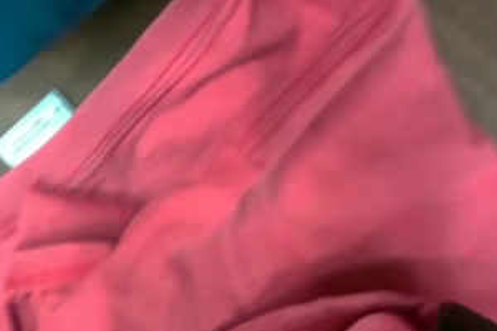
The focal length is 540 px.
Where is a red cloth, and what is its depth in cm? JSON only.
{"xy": [184, 283], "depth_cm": 21.5}
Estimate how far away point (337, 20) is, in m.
0.199
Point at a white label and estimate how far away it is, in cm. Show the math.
Location: (45, 119)
Edges: (2, 159), (65, 101)
Size in the image = sqrt((65 - 2)**2 + (159 - 101)**2) = 86 px
Physical size ~ 3.6 cm
Depth = focal length * physical size / size in the image = 540 * 3.6 / 86 = 22.6 cm
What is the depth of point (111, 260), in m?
0.213
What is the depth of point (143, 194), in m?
0.219
